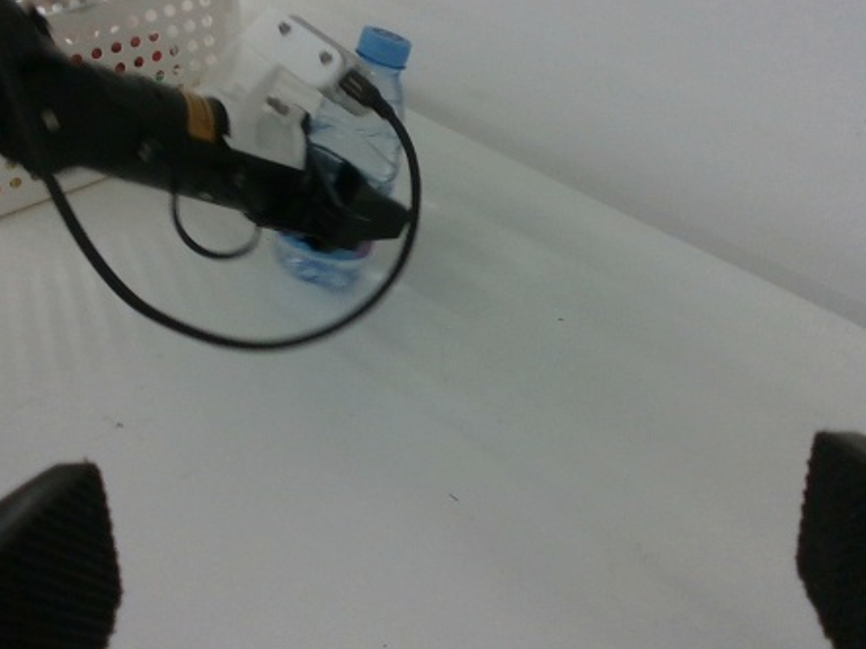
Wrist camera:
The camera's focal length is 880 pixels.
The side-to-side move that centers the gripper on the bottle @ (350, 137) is 5.0 centimeters to the left.
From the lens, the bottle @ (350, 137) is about 51.0 centimeters away.
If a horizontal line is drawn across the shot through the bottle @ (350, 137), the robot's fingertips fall below it.
